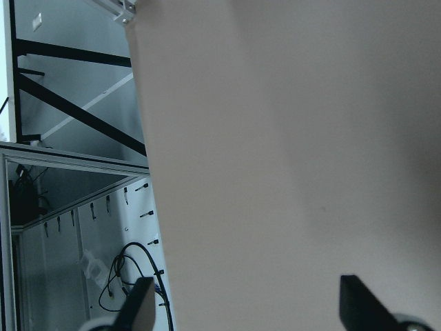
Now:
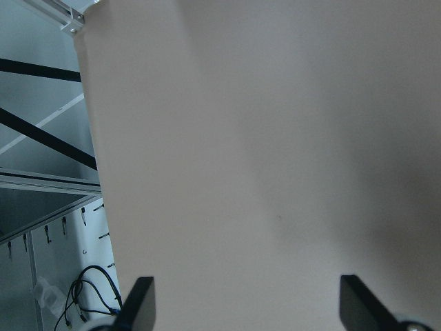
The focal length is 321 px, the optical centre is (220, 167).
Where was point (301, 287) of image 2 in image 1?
hidden
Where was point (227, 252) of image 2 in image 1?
[272, 243]
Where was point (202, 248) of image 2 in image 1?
[249, 238]
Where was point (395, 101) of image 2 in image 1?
out of view
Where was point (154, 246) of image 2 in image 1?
[202, 233]
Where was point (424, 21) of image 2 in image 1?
out of view
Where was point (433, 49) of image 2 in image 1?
out of view
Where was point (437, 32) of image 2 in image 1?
out of view
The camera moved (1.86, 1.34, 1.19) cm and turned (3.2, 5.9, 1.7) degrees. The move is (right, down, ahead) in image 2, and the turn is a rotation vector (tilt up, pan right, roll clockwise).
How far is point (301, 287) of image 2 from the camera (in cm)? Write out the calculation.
Same point in image 1: hidden, so can't triangulate
Estimated depth: about 32.7 cm
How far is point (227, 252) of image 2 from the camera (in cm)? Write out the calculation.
Same point in image 1: (272, 243)
Lens distortion: small
Without the rotation = (272, 243) rotated by (-3.2, -5.9, -1.7) degrees = (242, 260)
Shift in x = 242 - 227 = 15 px
Pixels from centre = 242 - 220 = 22 px
Depth = (focal length * move right - pixels from centre * move ahead) / shift = (321 * 1.86 - 22 * 1.19) / 15 = (597.06 - 26.18) / 15 = 570.88 / 15 = 38.1 cm
